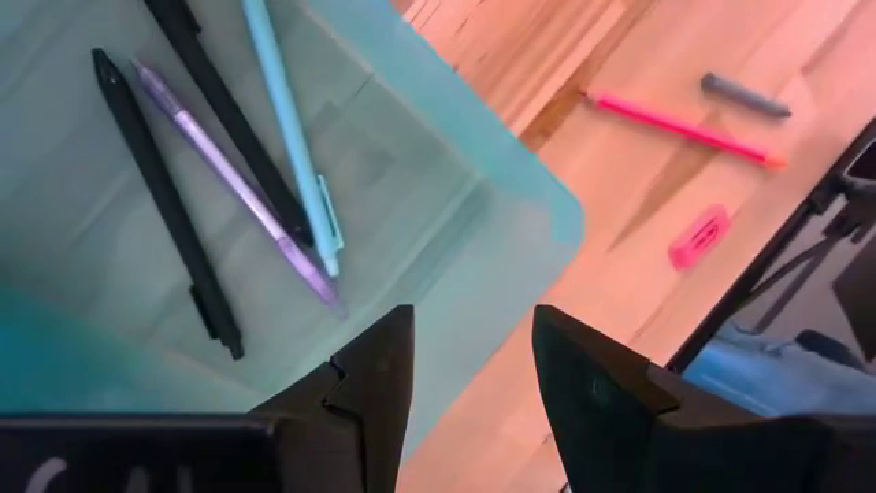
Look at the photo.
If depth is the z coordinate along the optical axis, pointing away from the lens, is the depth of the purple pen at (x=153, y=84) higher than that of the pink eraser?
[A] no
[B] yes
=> A
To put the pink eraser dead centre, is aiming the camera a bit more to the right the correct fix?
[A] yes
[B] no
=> A
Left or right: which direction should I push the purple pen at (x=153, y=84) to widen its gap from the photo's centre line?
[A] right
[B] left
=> B
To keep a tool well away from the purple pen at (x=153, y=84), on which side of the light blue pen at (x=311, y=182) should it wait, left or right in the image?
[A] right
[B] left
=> A
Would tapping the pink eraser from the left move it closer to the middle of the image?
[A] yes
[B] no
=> B
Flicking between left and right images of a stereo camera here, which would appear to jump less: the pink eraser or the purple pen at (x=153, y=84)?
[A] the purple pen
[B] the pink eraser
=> B
